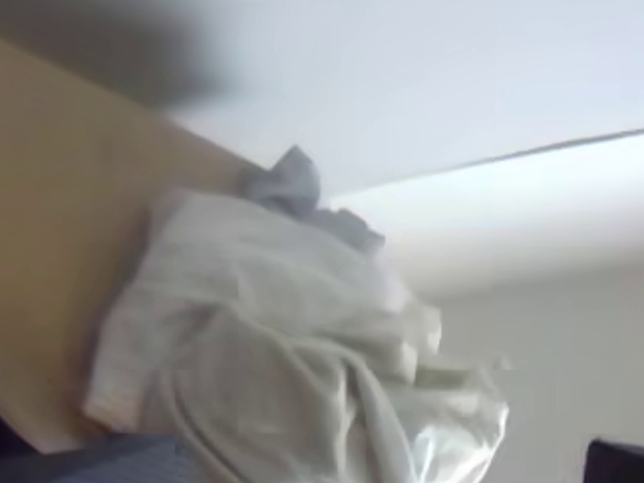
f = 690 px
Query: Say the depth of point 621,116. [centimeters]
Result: About 81.1 cm.
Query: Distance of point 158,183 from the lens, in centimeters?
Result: I'd estimate 49.2 cm.
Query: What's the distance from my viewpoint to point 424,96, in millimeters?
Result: 765 mm from the camera.
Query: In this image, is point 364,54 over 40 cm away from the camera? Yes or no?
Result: Yes.
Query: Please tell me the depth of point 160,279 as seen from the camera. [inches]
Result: Its depth is about 16.1 in.
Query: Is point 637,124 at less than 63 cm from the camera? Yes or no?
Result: No.
